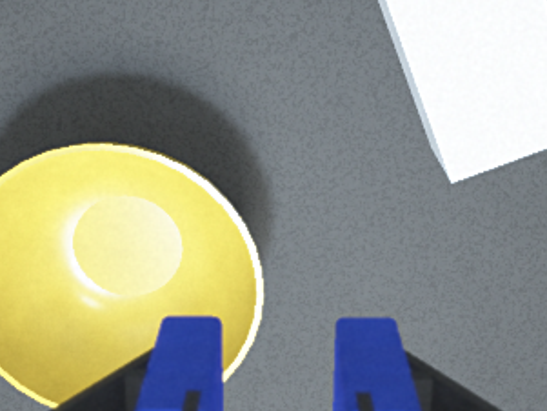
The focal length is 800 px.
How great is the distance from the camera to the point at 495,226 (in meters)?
0.432

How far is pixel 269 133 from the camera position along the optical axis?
16.26 inches

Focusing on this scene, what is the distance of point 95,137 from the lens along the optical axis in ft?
1.360

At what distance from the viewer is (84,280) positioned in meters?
0.441
